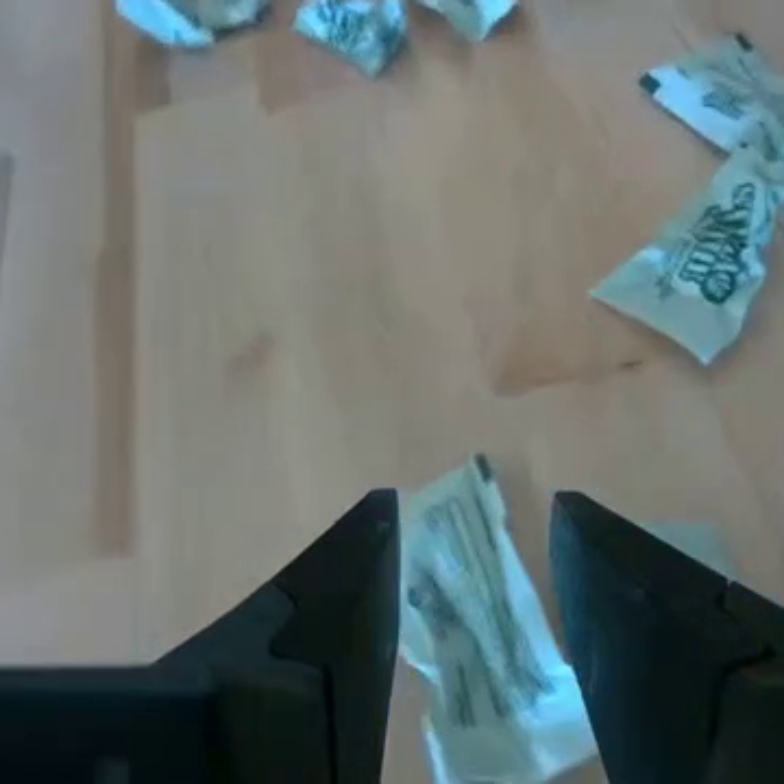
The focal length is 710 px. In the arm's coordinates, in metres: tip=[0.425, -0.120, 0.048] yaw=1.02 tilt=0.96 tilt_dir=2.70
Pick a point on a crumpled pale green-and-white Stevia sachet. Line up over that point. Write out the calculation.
Crumpled pale green-and-white Stevia sachet: pixel (478, 634)
Where the gripper would land: (491, 590)
Error right in the picture ≈ -0.003 m
Error up in the picture ≈ -0.008 m
Picture right, in the arm's axes = (cos(yaw), sin(yaw)) = (cos(1.02), sin(1.02)) = (0.523, 0.852)
Picture up, in the arm's axes = (-sin(yaw), cos(yaw)) = (-0.852, 0.523)
Move = error right × picture right + error up × picture up = -0.003 × (0.523, 0.852) + (-0.008) × (-0.852, 0.523) = (0.005, -0.007) m
New position = tip + move = (0.425, -0.120) + (0.005, -0.007) = (0.430, -0.127) m
Distance to move = √(0.005² + (-0.007)²) = 0.009 m
Lined up before moving (within 0.02 m)? 0.009 < 0.02, so yes
